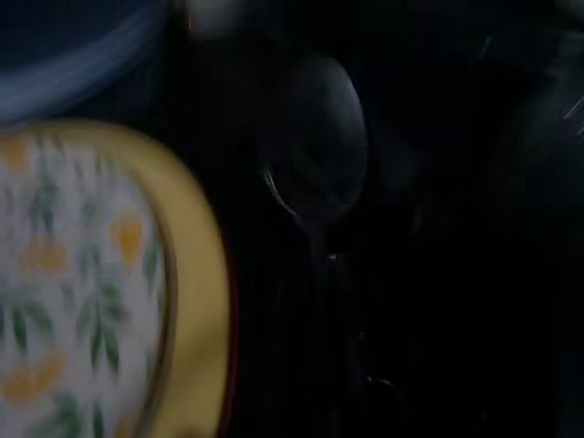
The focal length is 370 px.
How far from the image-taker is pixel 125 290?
0.125 metres

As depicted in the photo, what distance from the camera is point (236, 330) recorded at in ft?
0.371

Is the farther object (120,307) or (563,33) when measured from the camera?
(563,33)

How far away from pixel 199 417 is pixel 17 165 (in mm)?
140

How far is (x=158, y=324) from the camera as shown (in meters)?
0.116

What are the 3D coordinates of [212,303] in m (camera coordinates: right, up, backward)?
(-0.026, -0.027, -0.117)

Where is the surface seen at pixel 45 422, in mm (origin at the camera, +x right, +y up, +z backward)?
(-72, -59, -108)

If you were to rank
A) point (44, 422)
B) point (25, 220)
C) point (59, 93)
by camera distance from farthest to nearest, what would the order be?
point (59, 93)
point (25, 220)
point (44, 422)

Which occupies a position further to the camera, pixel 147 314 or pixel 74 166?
pixel 74 166

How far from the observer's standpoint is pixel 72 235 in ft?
0.467

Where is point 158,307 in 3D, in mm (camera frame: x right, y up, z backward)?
(-44, -29, -119)

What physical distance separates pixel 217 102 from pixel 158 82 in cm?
4.9

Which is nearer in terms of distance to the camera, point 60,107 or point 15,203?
point 15,203

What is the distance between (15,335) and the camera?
12.3cm

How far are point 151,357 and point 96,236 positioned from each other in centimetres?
5.5

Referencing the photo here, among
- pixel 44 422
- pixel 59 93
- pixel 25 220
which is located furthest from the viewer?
pixel 59 93

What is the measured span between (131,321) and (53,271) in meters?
0.042

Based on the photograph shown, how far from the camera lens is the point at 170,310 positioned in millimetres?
118

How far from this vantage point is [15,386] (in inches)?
4.50

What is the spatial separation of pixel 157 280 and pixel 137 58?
7.08 inches

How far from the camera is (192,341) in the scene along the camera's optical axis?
11.2cm

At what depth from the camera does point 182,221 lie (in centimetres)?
13.4

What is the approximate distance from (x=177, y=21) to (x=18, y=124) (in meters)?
0.125
